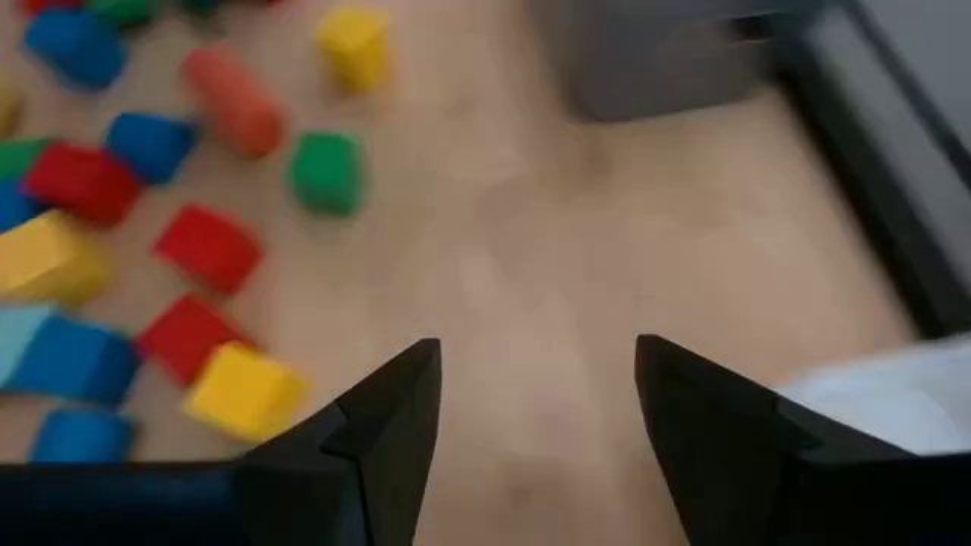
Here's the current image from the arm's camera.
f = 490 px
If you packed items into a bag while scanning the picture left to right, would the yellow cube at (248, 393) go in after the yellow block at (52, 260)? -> Yes.
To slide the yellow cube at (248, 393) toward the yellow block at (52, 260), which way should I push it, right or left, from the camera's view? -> Left.
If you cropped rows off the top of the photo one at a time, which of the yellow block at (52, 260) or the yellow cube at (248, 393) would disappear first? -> The yellow block.
